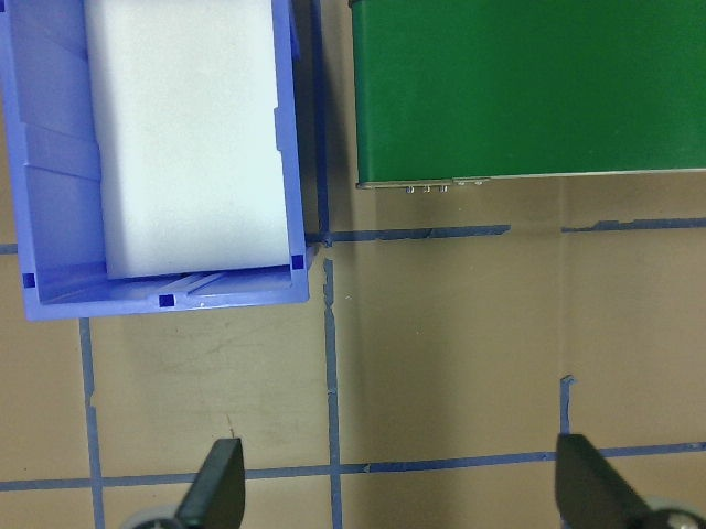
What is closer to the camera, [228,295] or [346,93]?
[228,295]

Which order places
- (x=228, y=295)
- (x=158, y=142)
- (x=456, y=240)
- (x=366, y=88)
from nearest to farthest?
1. (x=228, y=295)
2. (x=366, y=88)
3. (x=158, y=142)
4. (x=456, y=240)

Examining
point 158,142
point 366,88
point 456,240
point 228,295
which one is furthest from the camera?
point 456,240

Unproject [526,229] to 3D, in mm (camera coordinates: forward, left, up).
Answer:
(511, -169, 35)

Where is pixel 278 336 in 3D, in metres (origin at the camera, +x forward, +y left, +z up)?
(0.514, 0.080, -0.072)

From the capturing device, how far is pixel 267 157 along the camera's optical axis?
468 mm

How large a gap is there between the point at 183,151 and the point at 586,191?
1.281 ft

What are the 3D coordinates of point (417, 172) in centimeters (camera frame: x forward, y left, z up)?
(42.8, -5.0, 7.8)

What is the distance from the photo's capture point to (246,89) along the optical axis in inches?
18.26

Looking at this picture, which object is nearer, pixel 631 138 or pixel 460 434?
pixel 631 138

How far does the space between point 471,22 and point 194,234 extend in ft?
0.990

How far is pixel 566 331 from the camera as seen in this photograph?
1.713 feet

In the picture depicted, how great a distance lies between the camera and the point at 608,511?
0.362 ft

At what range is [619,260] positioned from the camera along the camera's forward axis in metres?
0.517

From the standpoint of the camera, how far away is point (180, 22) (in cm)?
45.7

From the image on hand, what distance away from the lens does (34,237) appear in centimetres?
36.7

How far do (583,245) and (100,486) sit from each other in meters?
0.549

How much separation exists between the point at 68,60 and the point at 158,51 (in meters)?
0.073

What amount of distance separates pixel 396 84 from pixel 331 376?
0.940 ft

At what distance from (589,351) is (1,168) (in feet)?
2.001

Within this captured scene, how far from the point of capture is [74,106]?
1.409 ft

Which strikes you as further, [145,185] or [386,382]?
[386,382]

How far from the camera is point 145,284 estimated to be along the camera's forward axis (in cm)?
44.7
